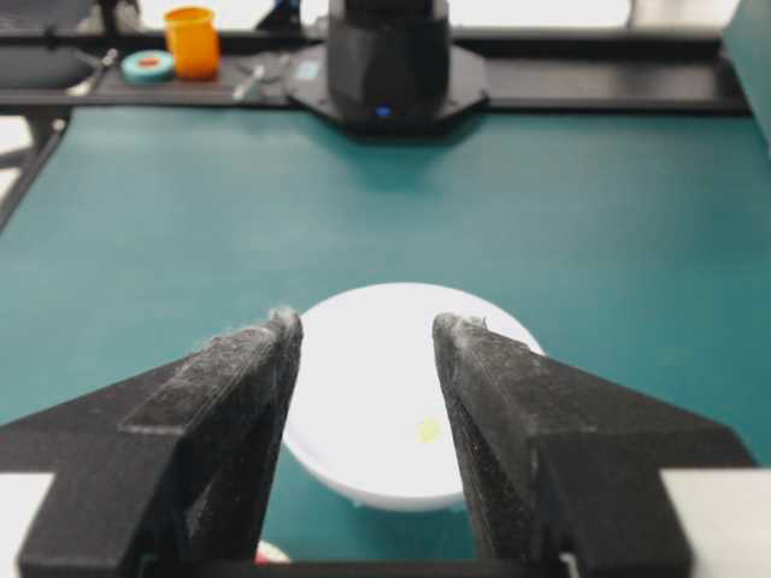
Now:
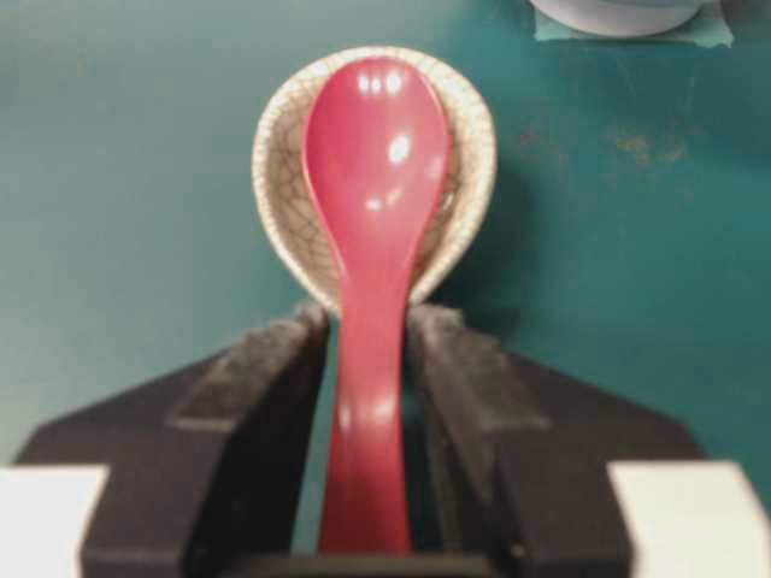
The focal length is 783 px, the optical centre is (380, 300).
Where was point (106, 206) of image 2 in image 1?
out of view
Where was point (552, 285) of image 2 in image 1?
out of view
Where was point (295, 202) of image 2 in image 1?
out of view
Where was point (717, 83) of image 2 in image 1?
[458, 540]
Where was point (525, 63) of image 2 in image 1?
[345, 522]
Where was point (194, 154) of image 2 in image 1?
out of view
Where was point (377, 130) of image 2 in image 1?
out of view
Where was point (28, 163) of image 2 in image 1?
out of view
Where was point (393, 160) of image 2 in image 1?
out of view
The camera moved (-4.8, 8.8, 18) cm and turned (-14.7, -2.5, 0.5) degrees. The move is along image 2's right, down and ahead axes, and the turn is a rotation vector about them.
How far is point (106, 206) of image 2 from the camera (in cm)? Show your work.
In image 1: out of view, so can't triangulate
Depth ≈ 23.1 cm
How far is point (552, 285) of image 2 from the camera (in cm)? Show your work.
In image 1: out of view, so can't triangulate
Depth ≈ 21.0 cm
